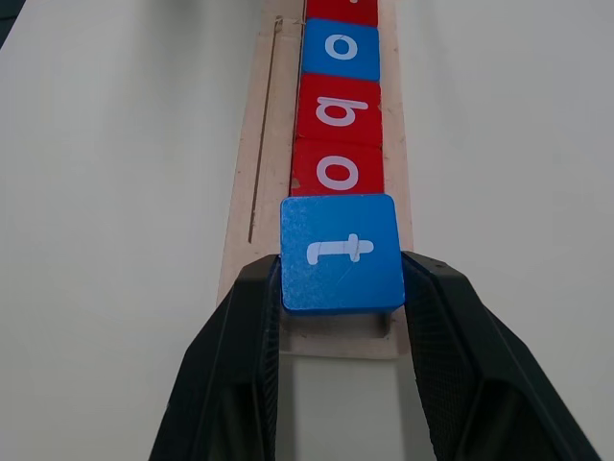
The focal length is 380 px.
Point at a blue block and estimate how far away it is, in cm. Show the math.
Location: (340, 239)
Endpoints: (281, 256), (400, 252)
Size in the image = √((400 − 281)² + (256 − 252)²) = 119 px
Real size ≈ 3.0 cm
Depth = focal length × real size ÷ size in the image = 380 × 3.0 ÷ 119 = 9.6 cm
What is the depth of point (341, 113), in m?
0.139
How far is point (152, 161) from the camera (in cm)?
13.7
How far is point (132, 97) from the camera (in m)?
0.148
